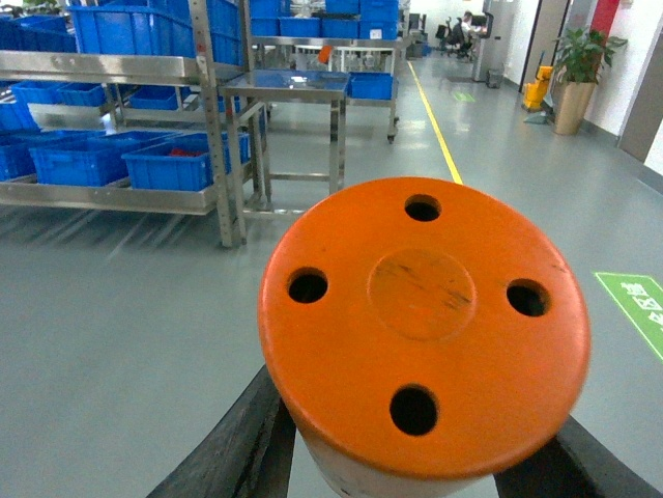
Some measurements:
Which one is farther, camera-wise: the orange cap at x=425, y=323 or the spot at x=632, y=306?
the spot at x=632, y=306

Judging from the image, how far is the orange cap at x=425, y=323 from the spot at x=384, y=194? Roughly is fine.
2 cm

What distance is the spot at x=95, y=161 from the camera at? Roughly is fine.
186 cm

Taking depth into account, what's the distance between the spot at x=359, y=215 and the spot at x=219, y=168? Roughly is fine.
196 cm

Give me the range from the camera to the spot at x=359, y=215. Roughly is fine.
7 cm

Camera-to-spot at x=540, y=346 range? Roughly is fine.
7 cm

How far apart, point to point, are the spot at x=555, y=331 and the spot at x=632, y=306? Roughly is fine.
216 cm

